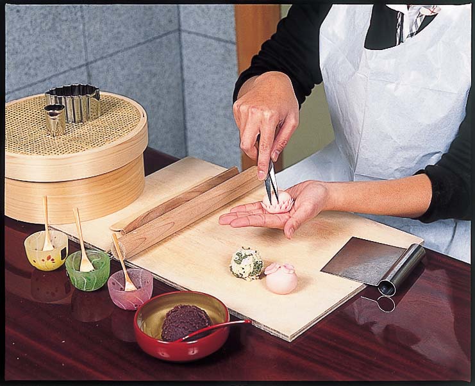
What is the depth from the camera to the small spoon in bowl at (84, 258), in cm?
139.4
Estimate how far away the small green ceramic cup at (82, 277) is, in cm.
138.7
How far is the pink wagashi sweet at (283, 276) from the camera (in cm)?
135.5
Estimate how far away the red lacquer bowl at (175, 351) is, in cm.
127.6
